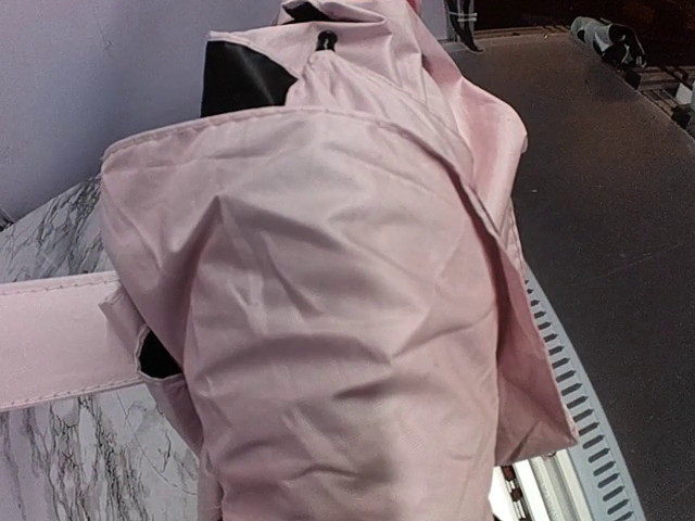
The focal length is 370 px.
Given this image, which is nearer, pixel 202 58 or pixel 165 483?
pixel 165 483

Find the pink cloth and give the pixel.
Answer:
[327, 327]

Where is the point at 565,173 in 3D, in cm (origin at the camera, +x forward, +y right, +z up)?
(34.6, 23.0, 10.3)

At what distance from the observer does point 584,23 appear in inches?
19.97

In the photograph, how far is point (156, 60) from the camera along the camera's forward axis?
0.465m

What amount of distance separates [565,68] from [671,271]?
1.330 feet

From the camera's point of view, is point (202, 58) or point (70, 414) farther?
point (202, 58)

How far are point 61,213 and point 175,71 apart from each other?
0.303 metres

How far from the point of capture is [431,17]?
0.518 m

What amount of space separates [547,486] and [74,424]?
0.388m

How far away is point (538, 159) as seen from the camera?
1.191 ft

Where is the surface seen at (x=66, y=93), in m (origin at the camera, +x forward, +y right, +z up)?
(0.445, -0.493, 0.298)

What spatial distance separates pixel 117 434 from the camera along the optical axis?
0.834 feet

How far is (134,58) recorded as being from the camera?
0.449 meters

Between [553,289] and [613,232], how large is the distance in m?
0.102

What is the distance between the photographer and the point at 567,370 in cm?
23.6

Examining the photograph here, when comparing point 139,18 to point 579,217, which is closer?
point 579,217

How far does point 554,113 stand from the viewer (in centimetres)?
40.9
